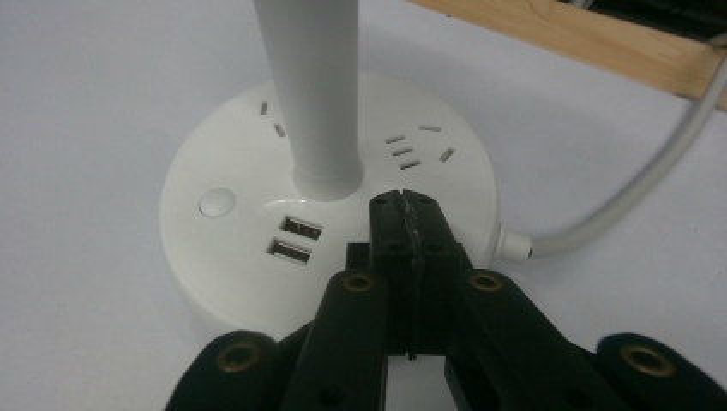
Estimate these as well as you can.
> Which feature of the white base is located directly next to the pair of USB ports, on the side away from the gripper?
The round button
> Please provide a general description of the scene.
A black gripper with brass-coloured fittings extends over a round white base that has an upright stem, power sockets, USB ports and a round button. The base rests on a pale surface, and a thick, light-coloured cable runs from its side. A strip of light wood is visible at the upper right.
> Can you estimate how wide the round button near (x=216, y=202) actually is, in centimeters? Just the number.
1.2
